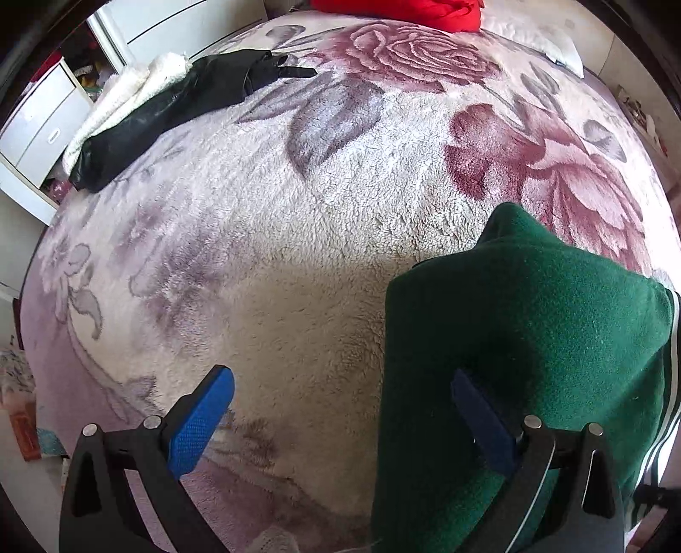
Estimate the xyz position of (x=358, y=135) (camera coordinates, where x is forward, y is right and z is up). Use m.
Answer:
(0.262, 0.019, 0.177)

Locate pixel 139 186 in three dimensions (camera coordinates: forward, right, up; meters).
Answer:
(0.271, -0.293, 0.150)

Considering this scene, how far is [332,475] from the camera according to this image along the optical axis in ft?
0.53

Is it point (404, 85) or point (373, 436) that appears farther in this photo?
point (404, 85)

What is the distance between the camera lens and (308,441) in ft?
0.56

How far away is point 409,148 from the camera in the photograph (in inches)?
9.93

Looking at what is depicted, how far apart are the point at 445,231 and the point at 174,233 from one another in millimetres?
275

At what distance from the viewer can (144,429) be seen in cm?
5.4

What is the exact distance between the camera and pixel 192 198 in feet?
0.82

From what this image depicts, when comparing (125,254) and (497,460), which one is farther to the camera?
(125,254)

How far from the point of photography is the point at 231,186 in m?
0.25

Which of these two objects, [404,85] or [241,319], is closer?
[241,319]

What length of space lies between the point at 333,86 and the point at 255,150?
0.17m

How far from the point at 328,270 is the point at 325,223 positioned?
45mm

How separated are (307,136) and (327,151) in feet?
0.13

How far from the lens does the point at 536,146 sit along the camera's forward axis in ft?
0.84

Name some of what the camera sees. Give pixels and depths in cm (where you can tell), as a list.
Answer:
- red garment [395, 9]
- floral fleece blanket [299, 239]: 22.2 cm
- black garment [182, 97]: 27.2 cm
- dark green jacket [533, 361]

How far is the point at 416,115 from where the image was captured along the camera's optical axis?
271 mm
